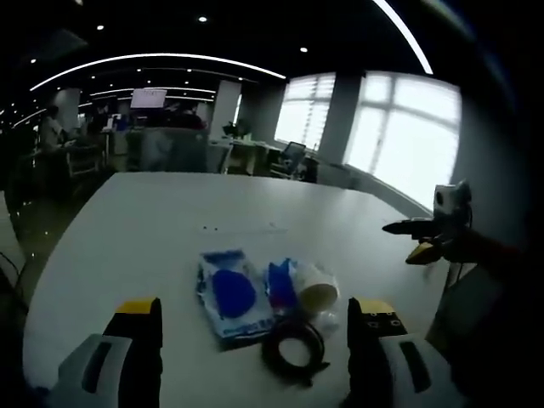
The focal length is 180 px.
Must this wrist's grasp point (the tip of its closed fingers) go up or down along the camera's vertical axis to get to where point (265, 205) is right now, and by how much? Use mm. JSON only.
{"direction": "up", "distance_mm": 91}

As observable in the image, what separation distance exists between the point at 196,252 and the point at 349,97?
3.332m

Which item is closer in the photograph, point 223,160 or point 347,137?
point 223,160

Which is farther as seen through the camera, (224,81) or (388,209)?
(224,81)

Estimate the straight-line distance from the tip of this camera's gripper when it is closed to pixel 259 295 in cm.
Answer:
24.0

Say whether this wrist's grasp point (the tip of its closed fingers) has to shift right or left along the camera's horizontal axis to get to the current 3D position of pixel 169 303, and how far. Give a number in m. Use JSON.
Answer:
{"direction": "left", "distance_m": 0.172}

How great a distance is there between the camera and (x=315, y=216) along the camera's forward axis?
724 millimetres

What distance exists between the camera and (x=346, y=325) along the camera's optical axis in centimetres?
29.0

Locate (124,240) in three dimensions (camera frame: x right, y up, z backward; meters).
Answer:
(-0.374, -0.066, -0.373)

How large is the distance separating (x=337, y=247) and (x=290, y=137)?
13.311 ft

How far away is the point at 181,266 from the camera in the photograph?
14.11 inches

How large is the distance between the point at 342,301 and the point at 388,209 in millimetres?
1097

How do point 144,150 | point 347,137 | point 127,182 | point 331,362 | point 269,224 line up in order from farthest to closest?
1. point 347,137
2. point 144,150
3. point 127,182
4. point 269,224
5. point 331,362

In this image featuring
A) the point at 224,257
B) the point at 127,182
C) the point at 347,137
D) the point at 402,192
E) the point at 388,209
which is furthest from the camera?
the point at 347,137

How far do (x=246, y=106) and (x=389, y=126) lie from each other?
16.768ft

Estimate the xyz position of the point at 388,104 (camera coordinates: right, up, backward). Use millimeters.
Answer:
(1818, 1635, -1796)

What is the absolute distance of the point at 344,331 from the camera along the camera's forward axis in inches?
10.94

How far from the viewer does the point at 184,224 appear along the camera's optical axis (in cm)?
49.8

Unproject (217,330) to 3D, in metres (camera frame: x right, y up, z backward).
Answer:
(-0.078, -0.189, -0.247)

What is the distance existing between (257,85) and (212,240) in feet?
21.295

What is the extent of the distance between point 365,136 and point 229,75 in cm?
443.7

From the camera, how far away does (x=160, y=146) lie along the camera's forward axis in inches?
37.96

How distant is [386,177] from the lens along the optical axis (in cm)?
206.0

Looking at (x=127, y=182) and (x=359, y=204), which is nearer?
(x=127, y=182)

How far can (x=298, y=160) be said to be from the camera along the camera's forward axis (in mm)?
2607

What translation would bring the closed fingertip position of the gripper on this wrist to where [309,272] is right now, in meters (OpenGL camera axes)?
(0.084, -0.052, -0.181)

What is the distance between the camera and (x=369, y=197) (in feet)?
4.131
